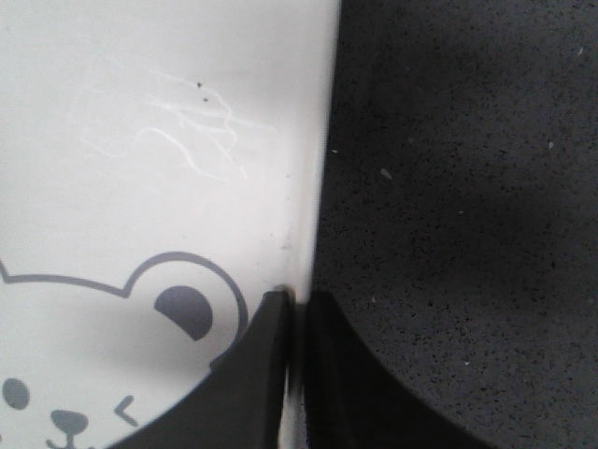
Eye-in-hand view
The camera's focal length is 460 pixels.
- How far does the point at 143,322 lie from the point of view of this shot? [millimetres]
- 140 mm
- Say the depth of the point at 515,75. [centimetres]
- 25.0 cm
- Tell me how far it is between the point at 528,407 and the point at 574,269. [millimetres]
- 77 mm
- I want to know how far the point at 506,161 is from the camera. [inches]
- 9.8 in
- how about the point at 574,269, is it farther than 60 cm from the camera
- no
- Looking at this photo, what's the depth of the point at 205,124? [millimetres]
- 130 mm
